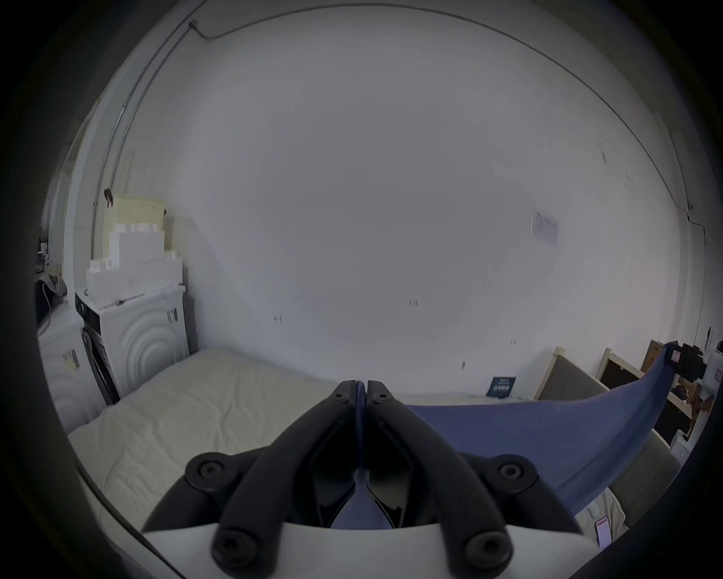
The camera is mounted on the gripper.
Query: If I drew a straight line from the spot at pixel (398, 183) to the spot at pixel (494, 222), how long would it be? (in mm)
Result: Around 488 mm.
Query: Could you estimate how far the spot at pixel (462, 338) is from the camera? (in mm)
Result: Around 958 mm.
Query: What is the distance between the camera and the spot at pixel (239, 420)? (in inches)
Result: Around 24.1 in.
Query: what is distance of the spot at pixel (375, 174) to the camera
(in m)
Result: Around 0.859 m.
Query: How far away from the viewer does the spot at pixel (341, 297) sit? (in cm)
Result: Around 97.5 cm.
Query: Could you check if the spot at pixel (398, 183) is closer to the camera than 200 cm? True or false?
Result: True.
